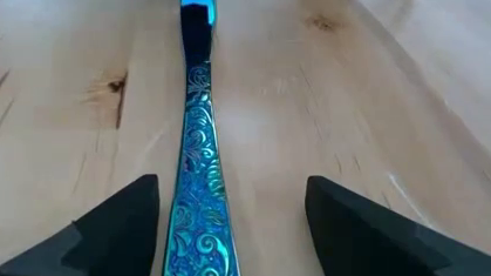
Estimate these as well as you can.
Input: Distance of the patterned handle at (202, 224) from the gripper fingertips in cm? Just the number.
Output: 1.4
